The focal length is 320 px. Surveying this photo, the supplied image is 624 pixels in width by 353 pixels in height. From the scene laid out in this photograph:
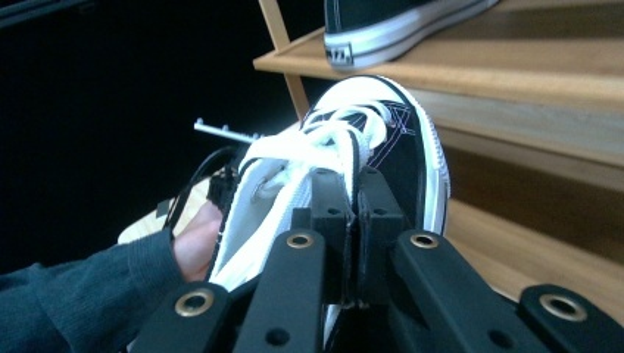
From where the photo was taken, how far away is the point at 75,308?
0.32 m

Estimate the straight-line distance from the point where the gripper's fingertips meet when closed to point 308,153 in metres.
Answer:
0.02

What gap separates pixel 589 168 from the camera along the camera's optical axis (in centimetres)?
35.6

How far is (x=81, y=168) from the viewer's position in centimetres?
102.4

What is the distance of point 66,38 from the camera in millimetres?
908

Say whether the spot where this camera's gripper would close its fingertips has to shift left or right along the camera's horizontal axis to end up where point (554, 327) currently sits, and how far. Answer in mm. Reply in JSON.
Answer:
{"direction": "right", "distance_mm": 31}

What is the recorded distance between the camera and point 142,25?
3.309ft

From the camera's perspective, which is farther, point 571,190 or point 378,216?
point 571,190

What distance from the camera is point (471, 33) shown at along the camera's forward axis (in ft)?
0.90

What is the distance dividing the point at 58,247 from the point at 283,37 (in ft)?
3.64

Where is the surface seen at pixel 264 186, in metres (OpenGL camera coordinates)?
(-0.019, -0.004, -0.134)

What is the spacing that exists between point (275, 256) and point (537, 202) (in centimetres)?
36.9

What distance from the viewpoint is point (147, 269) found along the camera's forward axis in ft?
1.12

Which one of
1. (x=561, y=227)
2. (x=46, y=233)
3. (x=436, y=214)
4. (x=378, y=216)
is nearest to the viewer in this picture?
(x=378, y=216)

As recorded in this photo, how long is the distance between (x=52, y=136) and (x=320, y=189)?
1.17m

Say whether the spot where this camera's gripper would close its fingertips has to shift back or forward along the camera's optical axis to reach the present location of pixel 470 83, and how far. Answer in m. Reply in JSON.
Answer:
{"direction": "forward", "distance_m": 0.086}

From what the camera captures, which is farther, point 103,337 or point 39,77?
point 39,77

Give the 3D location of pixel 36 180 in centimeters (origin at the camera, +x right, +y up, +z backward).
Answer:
(-83.3, -0.9, -96.1)

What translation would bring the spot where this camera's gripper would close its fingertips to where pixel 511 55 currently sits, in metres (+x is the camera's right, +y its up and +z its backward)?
(0.127, 0.091, -0.103)

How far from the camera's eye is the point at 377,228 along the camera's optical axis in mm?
79

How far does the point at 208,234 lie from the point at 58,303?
160 mm

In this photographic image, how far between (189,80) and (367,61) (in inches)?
41.03

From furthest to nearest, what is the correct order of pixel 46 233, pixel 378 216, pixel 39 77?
pixel 46 233
pixel 39 77
pixel 378 216

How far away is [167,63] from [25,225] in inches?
26.55

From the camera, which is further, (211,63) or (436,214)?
(211,63)

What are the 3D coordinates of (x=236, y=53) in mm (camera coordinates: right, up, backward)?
(-288, 479, -1231)

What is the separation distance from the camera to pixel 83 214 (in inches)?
42.06
